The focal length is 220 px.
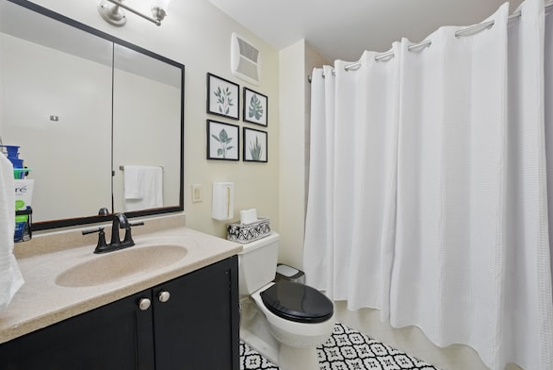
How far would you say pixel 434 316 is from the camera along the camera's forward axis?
124cm

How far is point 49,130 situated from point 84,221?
1.26 feet

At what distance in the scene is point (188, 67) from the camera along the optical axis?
1.30 metres

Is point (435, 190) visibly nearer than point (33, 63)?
No

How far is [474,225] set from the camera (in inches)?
45.7

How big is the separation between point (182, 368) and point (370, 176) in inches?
53.0

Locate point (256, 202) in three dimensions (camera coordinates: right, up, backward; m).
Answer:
(-0.15, -0.13, -1.72)

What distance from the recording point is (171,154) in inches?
48.5

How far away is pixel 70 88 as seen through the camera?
0.91 meters

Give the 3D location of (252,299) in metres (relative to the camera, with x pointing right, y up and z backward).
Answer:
(-0.14, -0.69, -1.37)

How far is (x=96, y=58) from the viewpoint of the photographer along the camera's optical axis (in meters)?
0.98

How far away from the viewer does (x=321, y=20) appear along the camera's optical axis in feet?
5.00

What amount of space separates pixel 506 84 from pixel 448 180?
488 mm

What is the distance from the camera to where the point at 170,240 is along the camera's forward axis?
1061 mm

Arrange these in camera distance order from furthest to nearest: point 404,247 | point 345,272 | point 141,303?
1. point 345,272
2. point 404,247
3. point 141,303

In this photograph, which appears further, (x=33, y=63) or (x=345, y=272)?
(x=345, y=272)

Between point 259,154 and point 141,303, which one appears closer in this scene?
point 141,303

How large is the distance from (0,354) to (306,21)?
199cm

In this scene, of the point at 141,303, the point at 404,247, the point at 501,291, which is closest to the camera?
the point at 141,303

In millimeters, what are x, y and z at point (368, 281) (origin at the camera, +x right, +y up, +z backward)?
(611, -636, -1500)

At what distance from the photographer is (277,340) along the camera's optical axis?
1417 millimetres

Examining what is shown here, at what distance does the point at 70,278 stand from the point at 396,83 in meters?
1.80

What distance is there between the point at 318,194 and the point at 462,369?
50.7 inches
